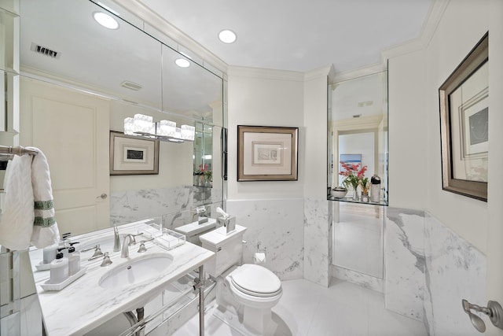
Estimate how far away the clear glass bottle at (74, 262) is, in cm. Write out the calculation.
Edges: (73, 246), (74, 274)
Real size ≈ 14.2 cm
Apparent size = sqrt((74 - 73)^2 + (274 - 246)^2) = 28 px
Focal length ≈ 170 px
Distance = focal length * real size / apparent size = 170 * 14.2 / 28 = 86.2 cm
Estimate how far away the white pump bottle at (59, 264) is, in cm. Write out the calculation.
Edges: (58, 251), (58, 283)
Real size ≈ 15.0 cm
Apparent size = 283 - 251 = 32 px
Distance = focal length * real size / apparent size = 170 * 15.0 / 32 = 79.7 cm
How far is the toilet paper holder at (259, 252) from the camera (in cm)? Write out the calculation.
Edges: (259, 241), (259, 264)
Real size ≈ 22.8 cm
Apparent size = 264 - 241 = 23 px
Distance = focal length * real size / apparent size = 170 * 22.8 / 23 = 168.5 cm
